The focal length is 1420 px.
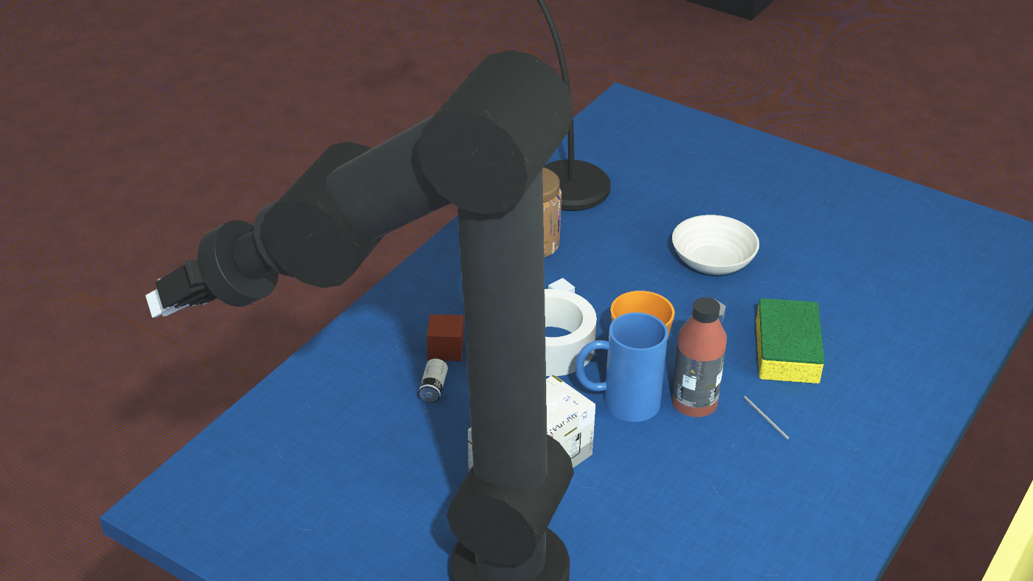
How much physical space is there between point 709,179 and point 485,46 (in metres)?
2.05

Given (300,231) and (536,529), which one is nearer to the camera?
(300,231)

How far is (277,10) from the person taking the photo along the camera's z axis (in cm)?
413.2

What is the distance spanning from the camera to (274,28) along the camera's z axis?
13.286 feet

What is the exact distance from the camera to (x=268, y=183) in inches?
135.59

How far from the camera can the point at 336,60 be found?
3911 mm

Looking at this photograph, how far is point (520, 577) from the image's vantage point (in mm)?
1406

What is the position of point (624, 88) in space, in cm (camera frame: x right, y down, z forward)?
(17.0, -31.8, 223.3)

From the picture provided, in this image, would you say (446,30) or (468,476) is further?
(446,30)

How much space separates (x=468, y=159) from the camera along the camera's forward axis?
108.9cm

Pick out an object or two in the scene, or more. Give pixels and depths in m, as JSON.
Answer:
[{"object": "bowl", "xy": [715, 244], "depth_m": 1.910}, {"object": "mug", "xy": [630, 366], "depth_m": 1.597}]

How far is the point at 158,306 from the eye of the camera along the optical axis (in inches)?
55.22

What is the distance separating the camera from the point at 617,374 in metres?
1.61

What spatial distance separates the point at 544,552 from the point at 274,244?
1.376 ft

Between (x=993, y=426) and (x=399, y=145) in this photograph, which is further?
(x=993, y=426)

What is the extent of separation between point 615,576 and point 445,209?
1983 mm

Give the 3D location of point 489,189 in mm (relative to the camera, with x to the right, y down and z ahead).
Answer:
(-21, -78, 1099)

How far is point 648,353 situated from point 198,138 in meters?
2.27
